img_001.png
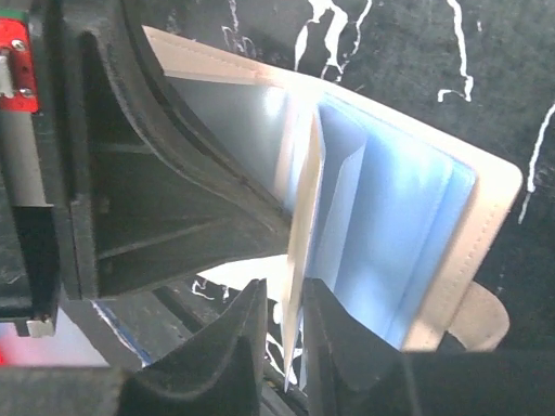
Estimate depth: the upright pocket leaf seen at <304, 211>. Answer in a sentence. The depth is 0.175 m.
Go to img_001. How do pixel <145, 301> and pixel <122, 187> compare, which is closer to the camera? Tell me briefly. Should be pixel <122, 187>.
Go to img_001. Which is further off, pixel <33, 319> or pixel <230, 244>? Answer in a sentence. Pixel <230, 244> is deeper.
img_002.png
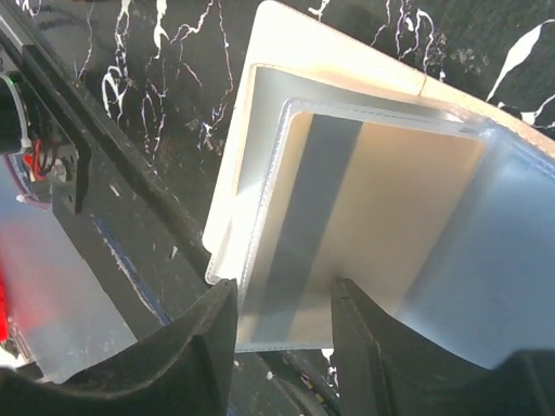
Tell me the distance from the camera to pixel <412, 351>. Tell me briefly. 0.081 m, roughly.
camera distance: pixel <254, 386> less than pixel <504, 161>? Nope
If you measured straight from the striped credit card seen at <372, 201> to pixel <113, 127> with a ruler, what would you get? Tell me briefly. Looks like 0.223 m.
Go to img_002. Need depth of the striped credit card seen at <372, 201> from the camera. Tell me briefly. Roughly 0.128 m.
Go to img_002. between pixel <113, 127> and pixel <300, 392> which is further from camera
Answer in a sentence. Pixel <113, 127> lies farther out.
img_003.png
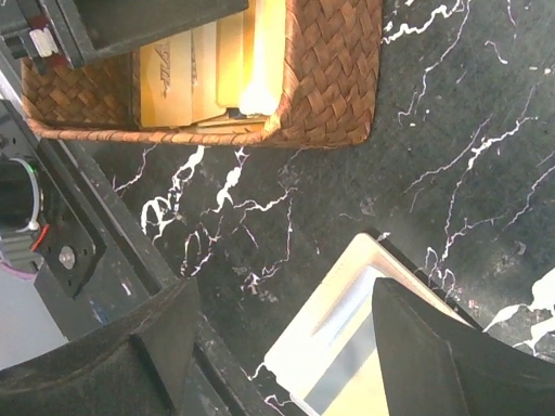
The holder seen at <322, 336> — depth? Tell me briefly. Around 0.247 m.
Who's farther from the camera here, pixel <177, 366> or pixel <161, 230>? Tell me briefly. Pixel <161, 230>, I'd say.
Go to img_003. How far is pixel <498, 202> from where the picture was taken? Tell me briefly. Estimated at 0.204 m.
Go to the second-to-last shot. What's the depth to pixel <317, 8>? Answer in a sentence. Pixel <317, 8> sits about 0.162 m away.
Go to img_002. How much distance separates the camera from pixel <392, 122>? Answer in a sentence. It's about 0.116 m away.
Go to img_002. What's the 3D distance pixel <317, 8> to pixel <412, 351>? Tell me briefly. Approximately 0.123 m.
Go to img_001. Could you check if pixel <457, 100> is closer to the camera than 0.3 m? Yep
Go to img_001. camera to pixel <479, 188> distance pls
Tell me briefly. Maybe 0.137 m.
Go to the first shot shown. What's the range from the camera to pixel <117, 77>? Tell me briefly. About 0.108 m from the camera.
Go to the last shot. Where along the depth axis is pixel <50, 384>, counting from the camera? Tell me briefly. Close to 0.067 m.
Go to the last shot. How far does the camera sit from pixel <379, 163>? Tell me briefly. Somewhere near 0.235 m.
